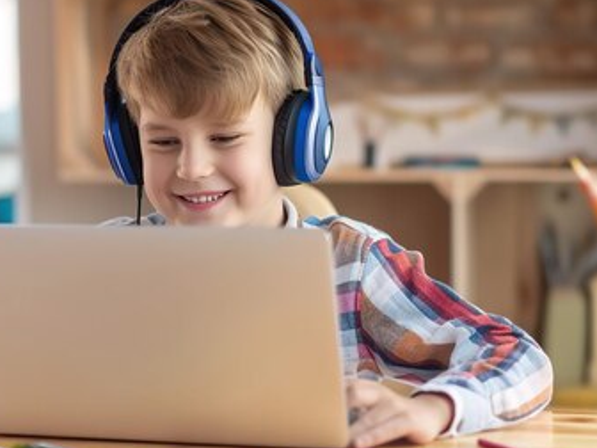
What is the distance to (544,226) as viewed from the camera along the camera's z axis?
3883mm

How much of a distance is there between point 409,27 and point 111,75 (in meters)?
2.42

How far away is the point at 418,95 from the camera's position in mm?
3799

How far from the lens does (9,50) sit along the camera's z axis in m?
6.67

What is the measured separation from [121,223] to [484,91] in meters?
2.27

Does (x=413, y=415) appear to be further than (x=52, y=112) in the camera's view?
No

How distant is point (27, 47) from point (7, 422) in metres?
2.97

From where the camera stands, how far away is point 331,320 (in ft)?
3.34

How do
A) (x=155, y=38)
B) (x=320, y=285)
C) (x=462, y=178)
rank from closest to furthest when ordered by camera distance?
1. (x=320, y=285)
2. (x=155, y=38)
3. (x=462, y=178)

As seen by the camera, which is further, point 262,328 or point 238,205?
point 238,205

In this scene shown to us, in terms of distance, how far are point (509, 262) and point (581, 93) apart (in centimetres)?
50

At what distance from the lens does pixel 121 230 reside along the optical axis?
3.42ft

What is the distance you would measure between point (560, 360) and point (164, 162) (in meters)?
2.36

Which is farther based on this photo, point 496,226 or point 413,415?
point 496,226

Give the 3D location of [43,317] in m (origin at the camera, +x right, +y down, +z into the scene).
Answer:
(-0.19, 0.07, 1.08)

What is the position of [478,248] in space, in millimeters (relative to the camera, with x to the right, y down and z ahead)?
(479, 64, 3898)

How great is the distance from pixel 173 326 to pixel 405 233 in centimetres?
289

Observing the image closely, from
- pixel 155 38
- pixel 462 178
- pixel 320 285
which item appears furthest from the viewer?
pixel 462 178

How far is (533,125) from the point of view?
3680 mm

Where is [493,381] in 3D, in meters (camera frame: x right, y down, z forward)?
(0.16, 0.13, 1.19)

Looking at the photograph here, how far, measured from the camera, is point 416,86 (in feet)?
12.7

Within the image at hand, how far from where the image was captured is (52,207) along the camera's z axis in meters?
4.04

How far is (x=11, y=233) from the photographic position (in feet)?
3.52
